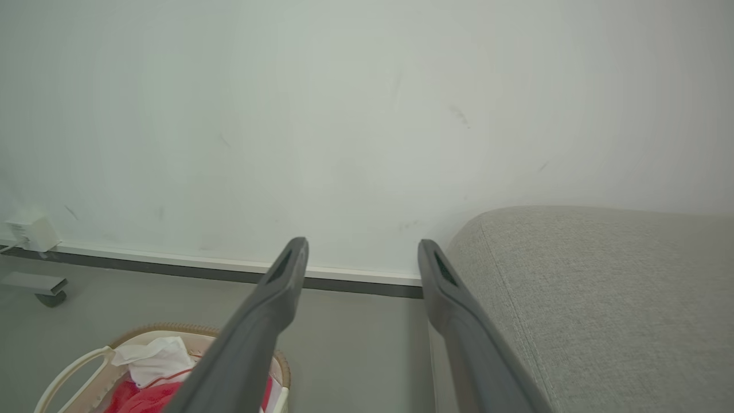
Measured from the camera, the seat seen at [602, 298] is 23.6 cm away.
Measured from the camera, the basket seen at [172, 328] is 44.6 cm away.
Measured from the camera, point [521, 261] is 30.1 cm away.
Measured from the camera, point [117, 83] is 49.3 cm away.
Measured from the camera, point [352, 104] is 47.1 cm away.
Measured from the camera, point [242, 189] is 58.5 cm away.
